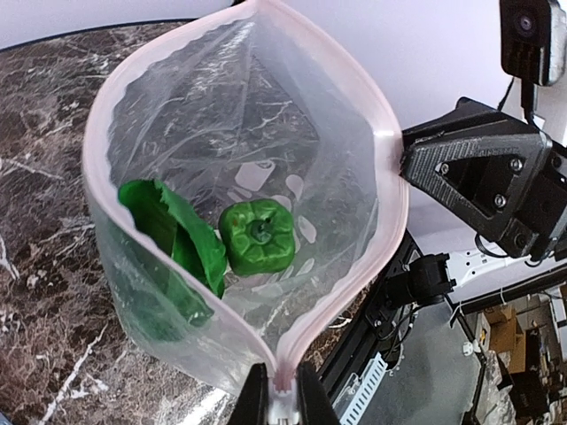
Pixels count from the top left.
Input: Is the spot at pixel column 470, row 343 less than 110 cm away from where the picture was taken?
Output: yes
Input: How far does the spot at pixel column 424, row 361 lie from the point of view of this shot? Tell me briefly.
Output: Maybe 56.1 cm.
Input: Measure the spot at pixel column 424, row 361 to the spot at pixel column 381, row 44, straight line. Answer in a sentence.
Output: The distance is about 70.1 cm.
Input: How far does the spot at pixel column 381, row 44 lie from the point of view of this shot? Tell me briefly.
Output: About 56.5 cm.
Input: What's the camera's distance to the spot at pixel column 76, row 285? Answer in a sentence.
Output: That's 28.1 cm.
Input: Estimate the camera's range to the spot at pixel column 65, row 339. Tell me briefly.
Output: Somewhere near 24.9 cm.
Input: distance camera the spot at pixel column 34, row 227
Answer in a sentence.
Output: The depth is 27.3 cm.
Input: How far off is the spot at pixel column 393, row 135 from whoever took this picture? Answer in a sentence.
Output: I'd estimate 12.1 cm.
